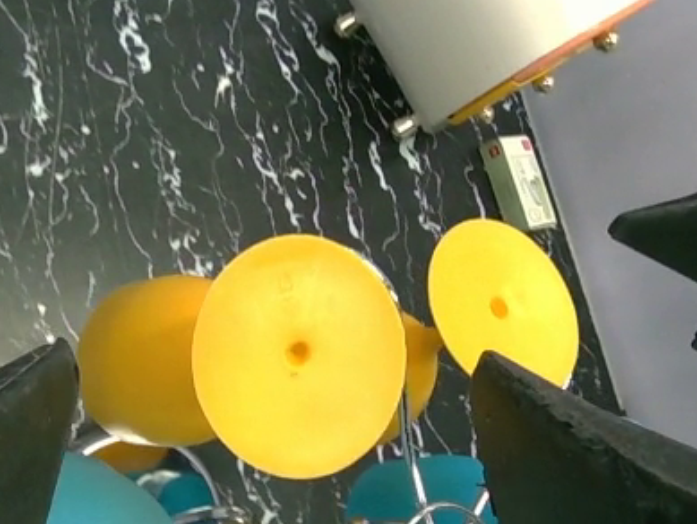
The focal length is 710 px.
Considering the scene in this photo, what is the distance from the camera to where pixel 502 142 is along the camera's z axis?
829 millimetres

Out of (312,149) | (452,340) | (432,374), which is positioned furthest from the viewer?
(312,149)

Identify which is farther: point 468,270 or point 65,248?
point 65,248

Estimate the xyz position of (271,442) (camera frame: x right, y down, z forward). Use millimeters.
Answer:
(-23, 53, 208)

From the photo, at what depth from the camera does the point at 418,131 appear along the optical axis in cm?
79.5

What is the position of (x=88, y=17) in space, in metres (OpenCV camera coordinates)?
(-0.221, -0.208, 0.577)

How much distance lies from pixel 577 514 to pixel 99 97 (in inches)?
21.73

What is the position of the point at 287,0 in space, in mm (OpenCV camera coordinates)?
(-64, -270, 725)

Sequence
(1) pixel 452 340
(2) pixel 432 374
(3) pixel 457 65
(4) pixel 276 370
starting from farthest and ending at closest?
(3) pixel 457 65, (2) pixel 432 374, (1) pixel 452 340, (4) pixel 276 370

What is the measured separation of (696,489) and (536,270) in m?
0.229

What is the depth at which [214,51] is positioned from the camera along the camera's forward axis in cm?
65.1

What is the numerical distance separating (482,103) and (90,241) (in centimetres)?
36.7

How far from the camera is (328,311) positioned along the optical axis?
0.225 metres

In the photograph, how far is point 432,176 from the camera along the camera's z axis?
79.0 cm

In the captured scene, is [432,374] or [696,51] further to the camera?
[696,51]

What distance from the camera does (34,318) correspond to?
486mm

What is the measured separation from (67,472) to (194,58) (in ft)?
1.494

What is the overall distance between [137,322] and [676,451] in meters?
0.233

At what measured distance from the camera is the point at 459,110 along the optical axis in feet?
2.179

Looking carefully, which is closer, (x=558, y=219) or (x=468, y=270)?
(x=468, y=270)

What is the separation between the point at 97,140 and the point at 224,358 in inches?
15.95

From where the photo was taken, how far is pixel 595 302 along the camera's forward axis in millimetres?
919

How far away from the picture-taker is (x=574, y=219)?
3.073ft
